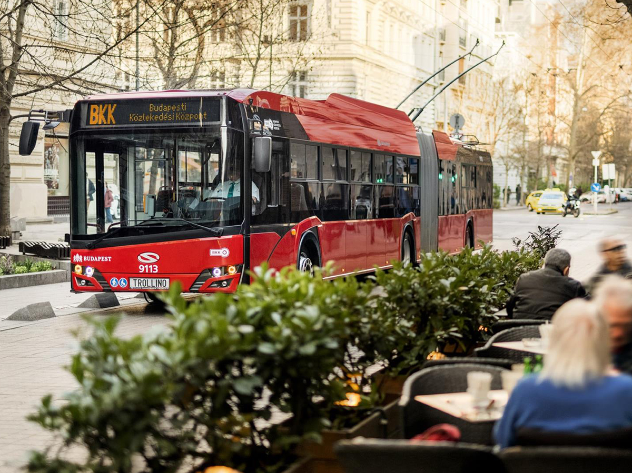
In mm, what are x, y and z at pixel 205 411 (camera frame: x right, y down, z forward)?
(-482, 764, 4559)

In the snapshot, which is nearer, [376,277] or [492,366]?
[492,366]

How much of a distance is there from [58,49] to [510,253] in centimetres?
1262

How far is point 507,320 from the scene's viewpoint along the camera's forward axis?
790cm

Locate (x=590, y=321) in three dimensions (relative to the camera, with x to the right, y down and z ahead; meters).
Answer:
(0.98, 0.30, 3.74)

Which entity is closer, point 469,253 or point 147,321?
point 469,253

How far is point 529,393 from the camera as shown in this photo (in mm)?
3957

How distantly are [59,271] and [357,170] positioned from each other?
6.51m

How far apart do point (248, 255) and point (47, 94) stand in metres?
23.6

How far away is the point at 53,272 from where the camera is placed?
2048 centimetres

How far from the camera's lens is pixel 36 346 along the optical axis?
12195 mm

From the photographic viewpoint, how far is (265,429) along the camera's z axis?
513 cm

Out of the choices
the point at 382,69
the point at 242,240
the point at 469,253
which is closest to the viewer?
the point at 469,253

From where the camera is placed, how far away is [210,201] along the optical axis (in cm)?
1388

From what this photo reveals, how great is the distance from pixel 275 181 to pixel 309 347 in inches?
411

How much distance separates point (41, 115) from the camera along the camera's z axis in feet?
47.9

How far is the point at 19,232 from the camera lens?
29.5 metres

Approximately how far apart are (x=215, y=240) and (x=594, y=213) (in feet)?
184

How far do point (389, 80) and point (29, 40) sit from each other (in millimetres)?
31376

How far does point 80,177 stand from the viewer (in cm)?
1434

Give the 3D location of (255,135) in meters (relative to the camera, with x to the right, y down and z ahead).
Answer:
(-0.82, -1.38, 14.24)

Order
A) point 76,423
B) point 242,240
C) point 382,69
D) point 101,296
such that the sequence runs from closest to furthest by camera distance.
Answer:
point 76,423 < point 242,240 < point 101,296 < point 382,69
